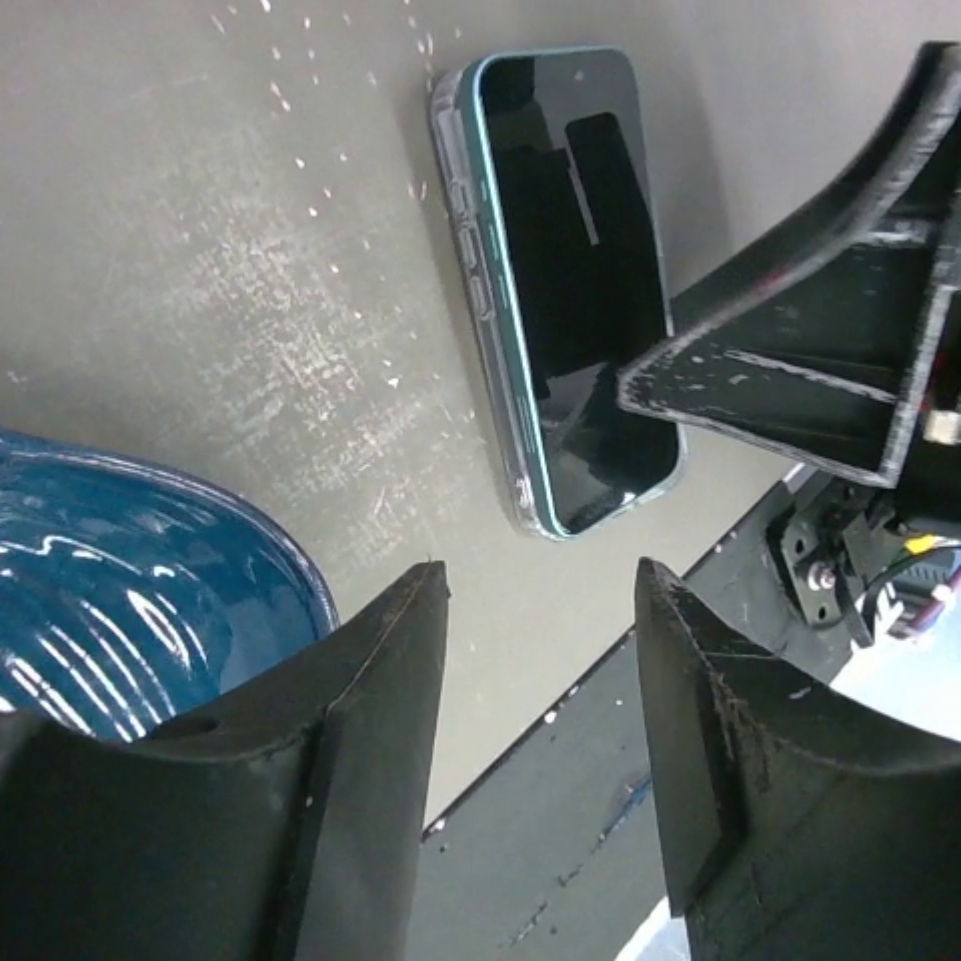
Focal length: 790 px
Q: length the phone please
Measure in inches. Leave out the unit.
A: 5.9
